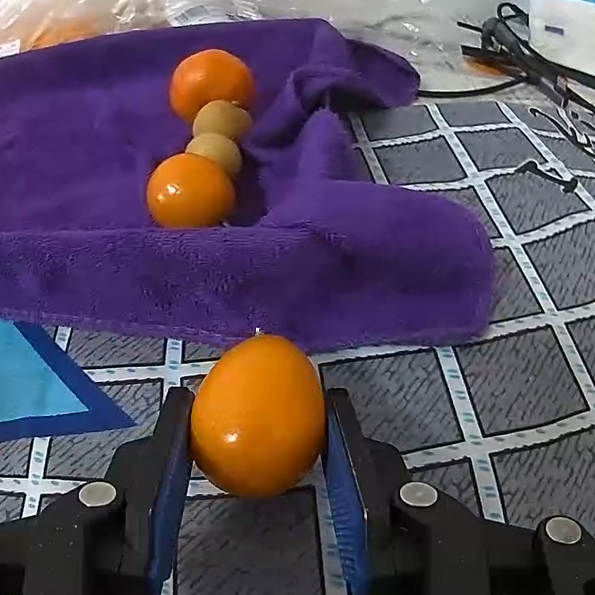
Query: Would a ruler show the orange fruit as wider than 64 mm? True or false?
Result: false
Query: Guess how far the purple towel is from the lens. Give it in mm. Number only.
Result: 144
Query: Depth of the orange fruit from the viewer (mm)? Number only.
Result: 101
